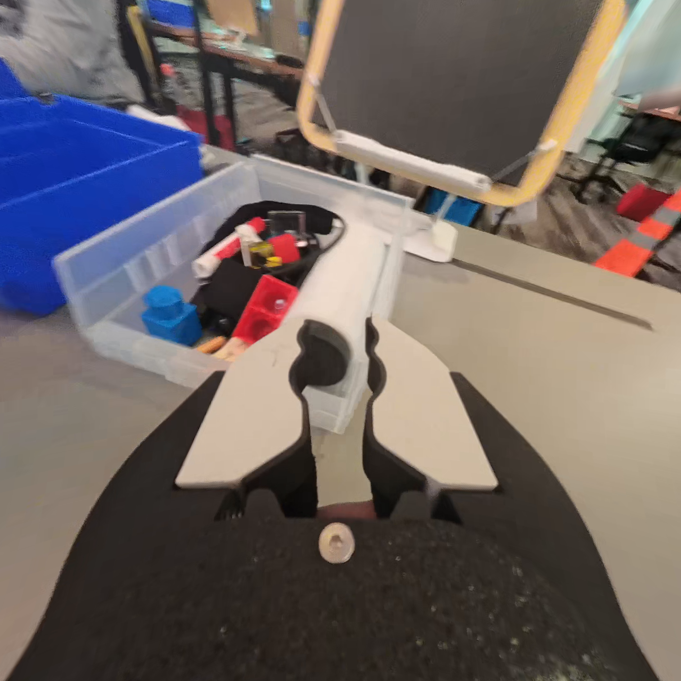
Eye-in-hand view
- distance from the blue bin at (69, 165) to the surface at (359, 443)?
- As the crow flies, the blue bin at (69, 165) to the surface at (359, 443) is 558 mm.
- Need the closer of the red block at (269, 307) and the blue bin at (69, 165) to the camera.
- Of the red block at (269, 307) and the blue bin at (69, 165), the one in front from the camera's view is the red block.
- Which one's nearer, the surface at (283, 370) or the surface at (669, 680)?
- In the depth comparison of the surface at (283, 370) and the surface at (669, 680), the closer one is the surface at (283, 370).
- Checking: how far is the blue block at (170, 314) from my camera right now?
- The estimated depth of the blue block at (170, 314) from the camera is 242 mm.
